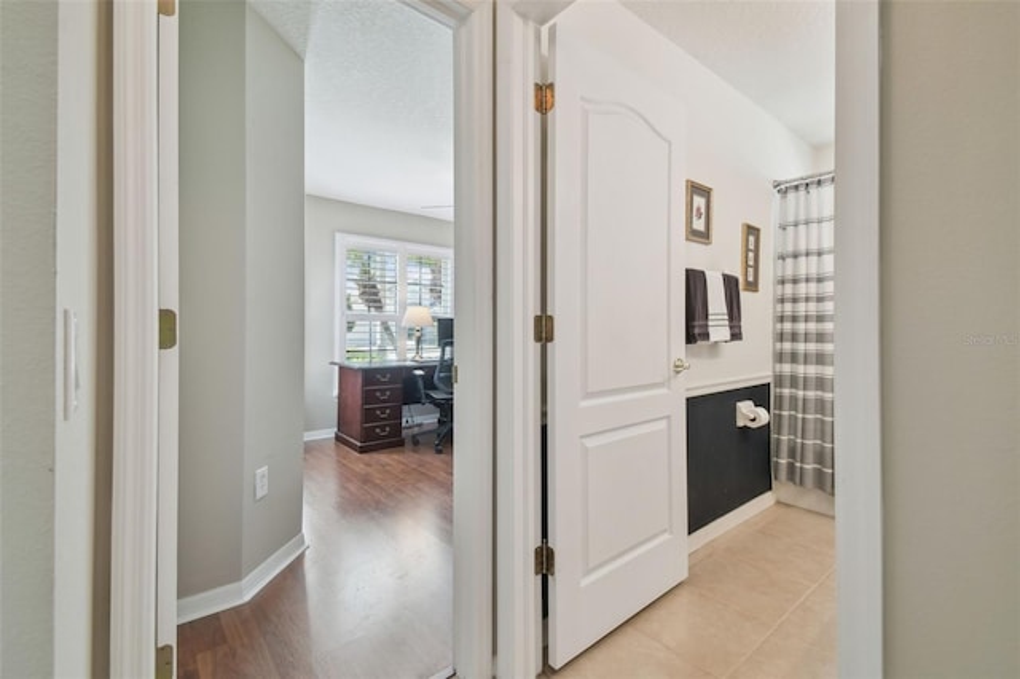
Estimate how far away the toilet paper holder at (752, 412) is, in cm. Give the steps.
Edges: (735, 415), (769, 415)
Actual size ≈ 19.4 cm
Size in the image = 769 - 735 = 34 px
Focal length ≈ 430 px
Distance = focal length × actual size / size in the image = 430 × 19.4 / 34 = 245.4 cm
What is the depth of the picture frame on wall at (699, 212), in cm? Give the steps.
Edges: (699, 183), (698, 243)
Actual size ≈ 30.3 cm
Size in the image = √((699 - 698)² + (243 - 183)²) = 60 px
Distance = focal length × actual size / size in the image = 430 × 30.3 / 60 = 217.2 cm
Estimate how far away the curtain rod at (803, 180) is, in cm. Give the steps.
Edges: (772, 186), (834, 175)
Actual size ≈ 38.5 cm
Size in the image = √((834 - 772)² + (186 - 175)²) = 63 px
Distance = focal length × actual size / size in the image = 430 × 38.5 / 63 = 262.8 cm
